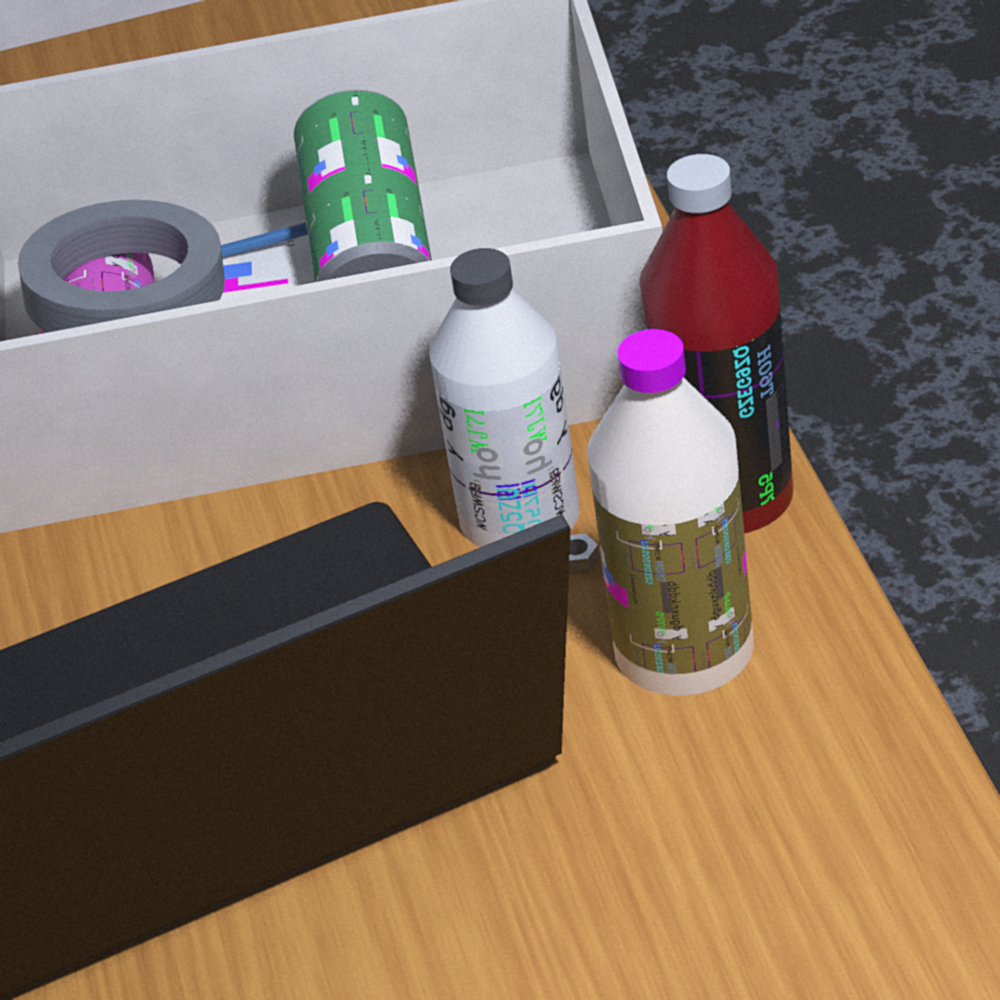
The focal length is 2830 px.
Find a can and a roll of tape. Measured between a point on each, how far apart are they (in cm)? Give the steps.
Can: pixel (359, 185), depth ≈ 156.1 cm
Roll of tape: pixel (112, 237), depth ≈ 159.7 cm
Gap in the image plane ≈ 14.4 cm
Depth gap = 159.7 - 156.1 = 3.6 cm
Straight-line distance = √(gap in the image plane² + depth gap²) = √(14.4² + 3.6²) = 14.8 cm
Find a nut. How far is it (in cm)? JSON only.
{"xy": [586, 556], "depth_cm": 145.0}
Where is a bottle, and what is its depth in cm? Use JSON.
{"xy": [725, 326], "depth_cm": 137.5}
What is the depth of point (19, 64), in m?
1.91
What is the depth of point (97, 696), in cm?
141.4
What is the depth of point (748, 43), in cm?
305.8
